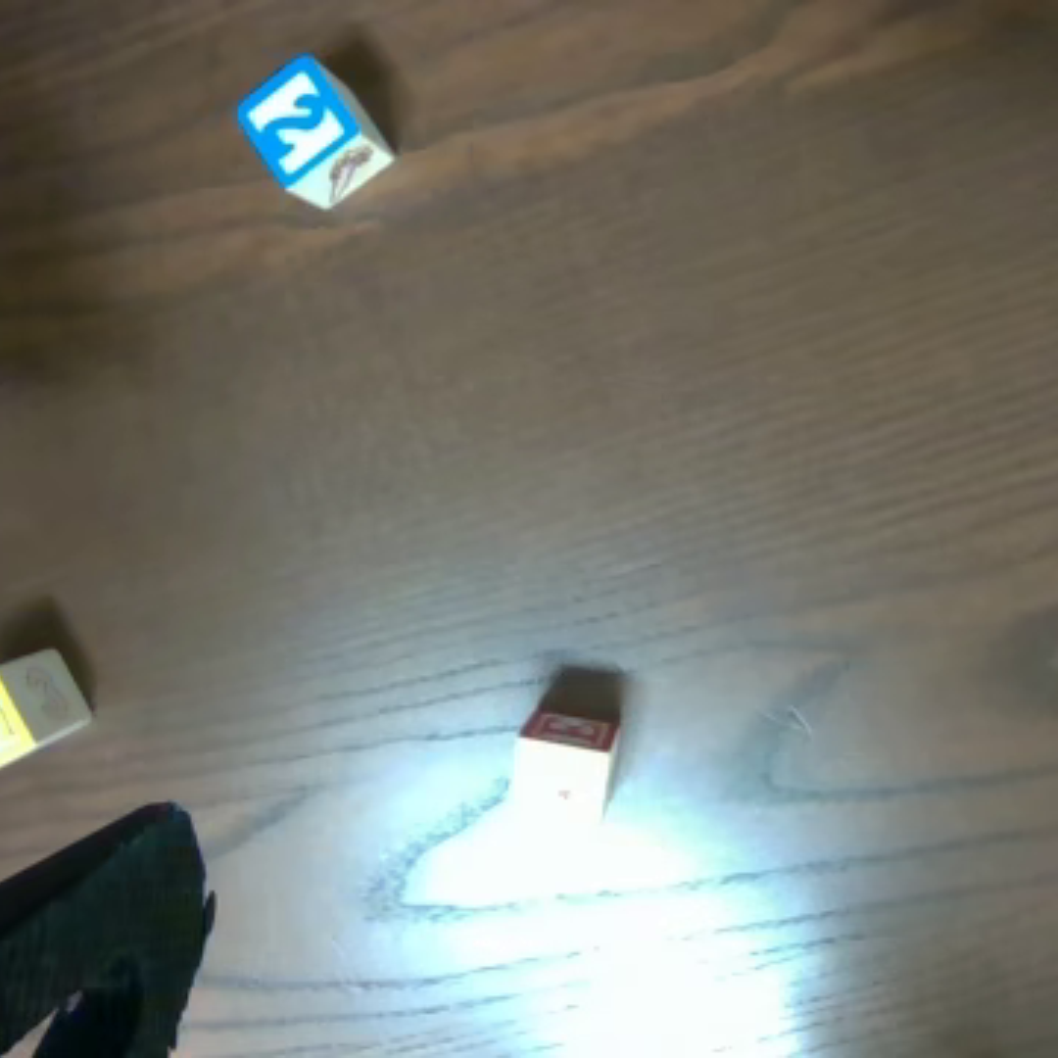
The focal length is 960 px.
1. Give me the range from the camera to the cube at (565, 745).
About 29.7 centimeters
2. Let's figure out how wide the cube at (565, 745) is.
About 3.1 centimeters
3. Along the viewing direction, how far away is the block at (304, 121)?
About 28.2 centimeters
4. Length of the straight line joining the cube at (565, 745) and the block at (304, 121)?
About 20.4 centimeters
